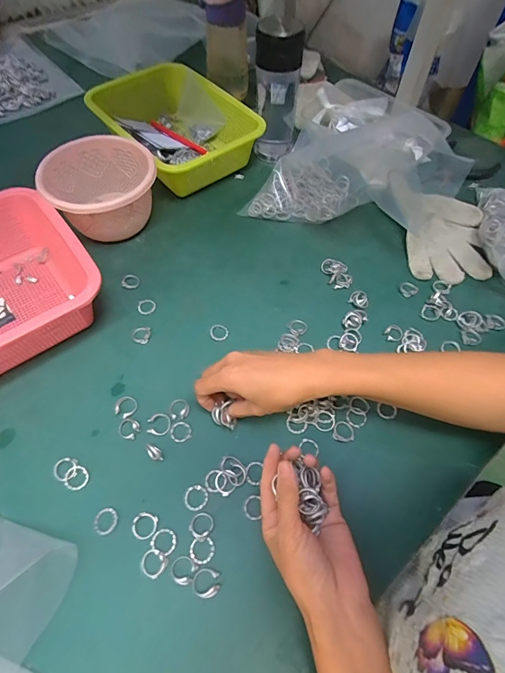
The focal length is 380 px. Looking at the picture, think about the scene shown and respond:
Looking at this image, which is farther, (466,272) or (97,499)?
(466,272)

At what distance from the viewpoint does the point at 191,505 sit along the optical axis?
1.178 feet

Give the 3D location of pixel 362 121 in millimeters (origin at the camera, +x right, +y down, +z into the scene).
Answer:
(192, -377, 659)

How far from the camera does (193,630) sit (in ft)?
1.02

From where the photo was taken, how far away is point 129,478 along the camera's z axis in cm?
37.1

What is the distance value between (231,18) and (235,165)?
0.27m

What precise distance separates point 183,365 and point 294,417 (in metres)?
0.14

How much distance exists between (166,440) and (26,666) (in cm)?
19.8

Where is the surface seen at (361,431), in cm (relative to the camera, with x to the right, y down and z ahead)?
(11.5, 10.1, 39.8)

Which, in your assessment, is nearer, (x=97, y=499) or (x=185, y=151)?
(x=97, y=499)

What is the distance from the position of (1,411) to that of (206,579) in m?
0.28

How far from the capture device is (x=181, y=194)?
0.60m

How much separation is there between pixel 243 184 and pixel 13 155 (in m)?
0.46

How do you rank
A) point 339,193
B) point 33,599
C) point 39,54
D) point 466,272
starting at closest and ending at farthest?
point 33,599 < point 466,272 < point 339,193 < point 39,54

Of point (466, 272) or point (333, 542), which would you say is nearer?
point (333, 542)

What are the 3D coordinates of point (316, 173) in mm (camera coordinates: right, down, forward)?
(104, -264, 610)

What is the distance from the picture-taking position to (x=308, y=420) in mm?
403

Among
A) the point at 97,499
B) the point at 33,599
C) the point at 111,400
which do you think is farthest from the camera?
the point at 111,400

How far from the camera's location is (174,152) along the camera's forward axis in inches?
24.82

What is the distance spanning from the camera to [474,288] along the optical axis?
0.50 m

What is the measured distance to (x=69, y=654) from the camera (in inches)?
11.81

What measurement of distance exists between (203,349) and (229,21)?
0.60 metres

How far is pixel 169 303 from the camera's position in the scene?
48.6cm
